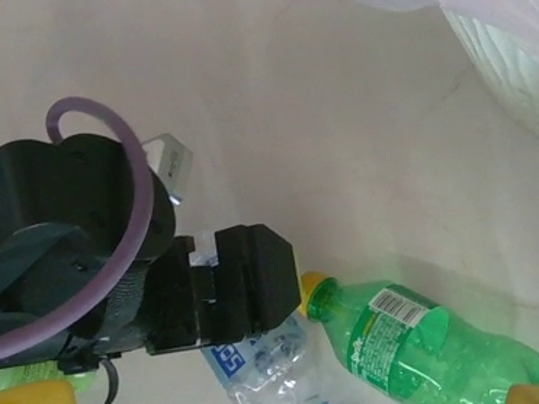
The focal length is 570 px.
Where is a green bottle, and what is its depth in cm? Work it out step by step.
Location: (451, 369)
Opposite edges: (386, 393), (441, 307)
Span in pixels = sqrt((441 - 386)^2 + (393 - 307)^2) = 102 px
Real span ≈ 5.7 cm
Depth = focal length * real span / span in pixels = 570 * 5.7 / 102 = 31.9 cm
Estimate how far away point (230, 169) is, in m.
0.46
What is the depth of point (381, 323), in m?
0.32
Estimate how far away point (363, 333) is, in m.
0.32
